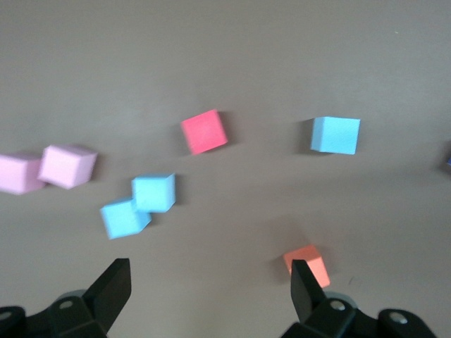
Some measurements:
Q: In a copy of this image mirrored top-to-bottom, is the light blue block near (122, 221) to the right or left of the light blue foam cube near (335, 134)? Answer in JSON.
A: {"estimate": "left"}
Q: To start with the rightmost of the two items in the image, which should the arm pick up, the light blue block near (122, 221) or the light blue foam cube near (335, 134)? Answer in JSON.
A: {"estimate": "the light blue foam cube"}
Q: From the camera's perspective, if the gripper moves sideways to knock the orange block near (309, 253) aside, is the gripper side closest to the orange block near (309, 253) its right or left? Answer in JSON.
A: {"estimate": "right"}
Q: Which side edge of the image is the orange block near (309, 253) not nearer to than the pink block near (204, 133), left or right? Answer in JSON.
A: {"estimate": "left"}
